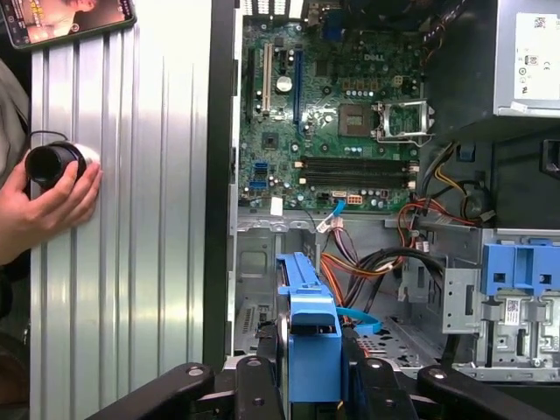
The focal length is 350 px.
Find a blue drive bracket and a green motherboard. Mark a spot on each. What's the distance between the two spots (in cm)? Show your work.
Blue drive bracket: pixel (316, 332), depth ≈ 13.7 cm
Green motherboard: pixel (310, 152), depth ≈ 45.0 cm
Gap in the image plane ≈ 12.9 cm
Depth gap = 45.0 − 13.7 = 31.3 cm
Distance = √(gap in the image plane² + depth gap²) = √(12.9² + 31.3²) = 33.9 cm
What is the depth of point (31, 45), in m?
0.447
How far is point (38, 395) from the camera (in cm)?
46.4
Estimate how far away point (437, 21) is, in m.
0.423
